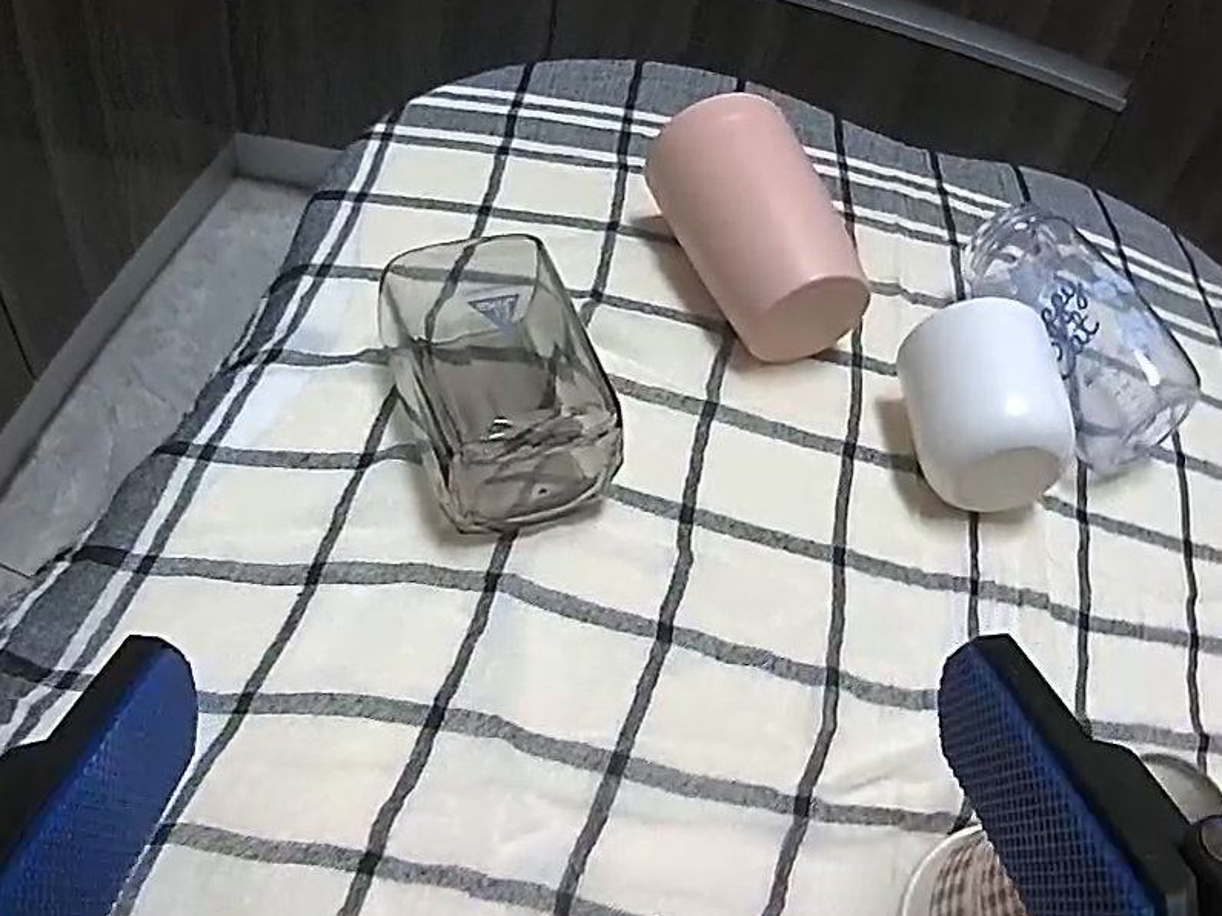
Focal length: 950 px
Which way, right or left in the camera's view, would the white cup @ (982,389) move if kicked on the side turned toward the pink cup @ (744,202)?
right

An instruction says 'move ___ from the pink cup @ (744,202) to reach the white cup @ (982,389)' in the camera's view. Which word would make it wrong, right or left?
left

